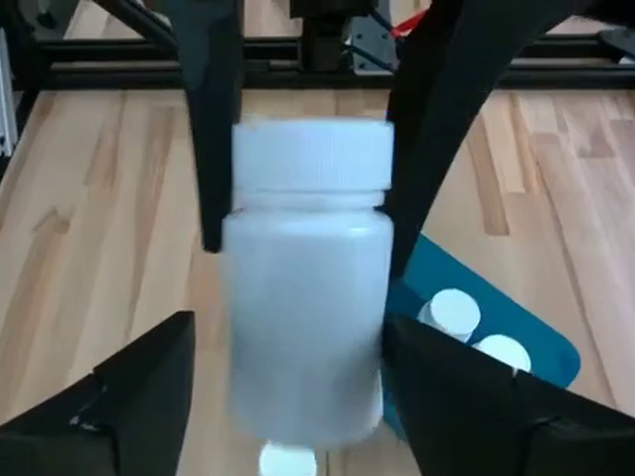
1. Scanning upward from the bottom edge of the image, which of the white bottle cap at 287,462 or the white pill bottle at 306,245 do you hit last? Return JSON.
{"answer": "the white pill bottle"}
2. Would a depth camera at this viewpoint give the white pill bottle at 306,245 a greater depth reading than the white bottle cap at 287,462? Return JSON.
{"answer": "no"}
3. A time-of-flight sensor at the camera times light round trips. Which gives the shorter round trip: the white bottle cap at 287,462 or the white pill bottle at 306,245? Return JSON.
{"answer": "the white pill bottle"}
